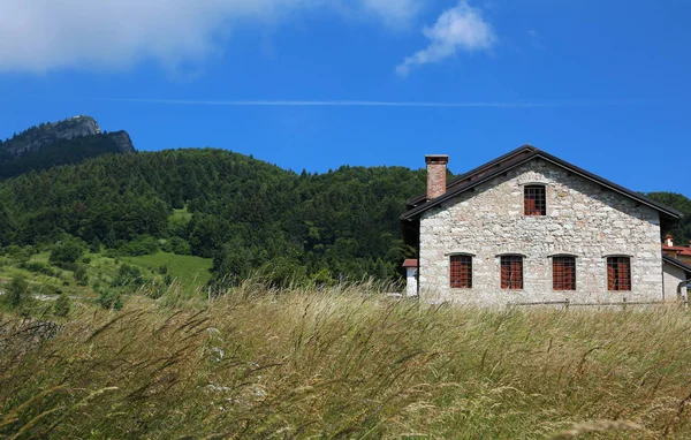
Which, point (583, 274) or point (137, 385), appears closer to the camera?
point (137, 385)

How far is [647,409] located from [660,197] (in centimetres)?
8288

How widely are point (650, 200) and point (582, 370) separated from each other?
19845mm

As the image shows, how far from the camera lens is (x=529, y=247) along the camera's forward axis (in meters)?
21.8

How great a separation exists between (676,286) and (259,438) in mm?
24778

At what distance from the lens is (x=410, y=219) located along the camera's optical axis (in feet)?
74.0

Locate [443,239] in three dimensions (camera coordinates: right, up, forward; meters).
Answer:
(3.83, -0.74, 22.06)

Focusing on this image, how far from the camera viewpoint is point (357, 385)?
3561 millimetres

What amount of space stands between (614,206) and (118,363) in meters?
21.9

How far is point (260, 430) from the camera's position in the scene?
8.47ft

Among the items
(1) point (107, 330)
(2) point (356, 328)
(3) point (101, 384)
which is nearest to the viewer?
(3) point (101, 384)

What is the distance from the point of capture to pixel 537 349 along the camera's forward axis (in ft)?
16.3

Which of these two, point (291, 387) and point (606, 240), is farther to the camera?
point (606, 240)

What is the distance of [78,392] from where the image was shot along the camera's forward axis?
2883mm

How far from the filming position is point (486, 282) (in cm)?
2183

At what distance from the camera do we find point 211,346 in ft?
14.2

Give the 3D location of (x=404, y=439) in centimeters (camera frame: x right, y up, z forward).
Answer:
(34, -126, 324)

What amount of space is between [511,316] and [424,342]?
2483 millimetres

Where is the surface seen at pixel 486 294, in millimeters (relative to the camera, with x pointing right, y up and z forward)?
(5421, -2855, 21781)

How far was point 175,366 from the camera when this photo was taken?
337 cm

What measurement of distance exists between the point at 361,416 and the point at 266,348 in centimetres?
145

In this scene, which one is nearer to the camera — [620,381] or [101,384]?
[101,384]

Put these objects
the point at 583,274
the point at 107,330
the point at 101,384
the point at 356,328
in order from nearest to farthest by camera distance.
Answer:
1. the point at 101,384
2. the point at 107,330
3. the point at 356,328
4. the point at 583,274
